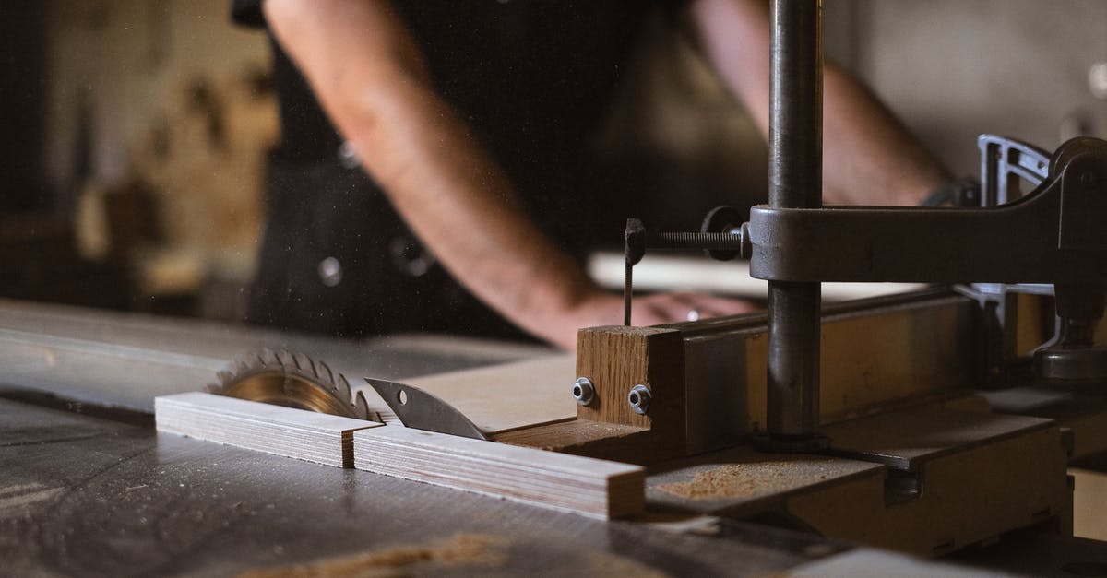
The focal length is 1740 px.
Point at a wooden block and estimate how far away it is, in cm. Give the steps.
Position in the image: (504, 469)
Opposite edges: (355, 445), (643, 496)
Size in pixels = sqrt((643 - 355)**2 + (496 - 445)**2) = 292 px
Physical size ~ 22.4 cm
Distance from the camera = focal length * physical size / size in pixels = 1740 * 22.4 / 292 = 133.5 cm
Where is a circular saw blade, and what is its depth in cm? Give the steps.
Position in the image: (291, 384)
Opposite edges: (222, 371), (377, 416)
Size in pixels = sqrt((377 - 222)**2 + (416 - 371)**2) = 161 px
Physical size ~ 14.9 cm
Distance from the camera = focal length * physical size / size in pixels = 1740 * 14.9 / 161 = 161.0 cm
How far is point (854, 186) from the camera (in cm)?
226.5
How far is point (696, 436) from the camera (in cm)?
147.5
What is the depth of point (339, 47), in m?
2.302
